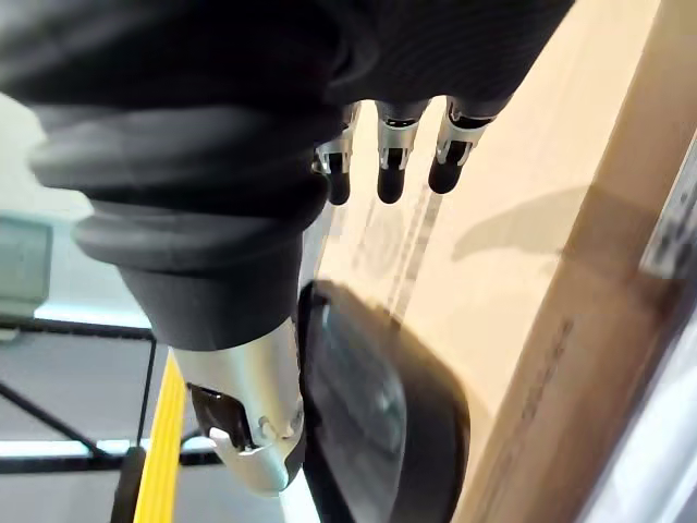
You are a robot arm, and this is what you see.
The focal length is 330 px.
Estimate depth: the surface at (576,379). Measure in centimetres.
19.1 centimetres

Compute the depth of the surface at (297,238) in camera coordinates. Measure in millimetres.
72 millimetres

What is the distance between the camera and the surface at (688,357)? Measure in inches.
6.9 inches

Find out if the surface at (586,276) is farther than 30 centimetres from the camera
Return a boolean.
False

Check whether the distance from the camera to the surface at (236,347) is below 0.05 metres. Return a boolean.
False

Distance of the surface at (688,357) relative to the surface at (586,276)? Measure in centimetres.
7.3 centimetres

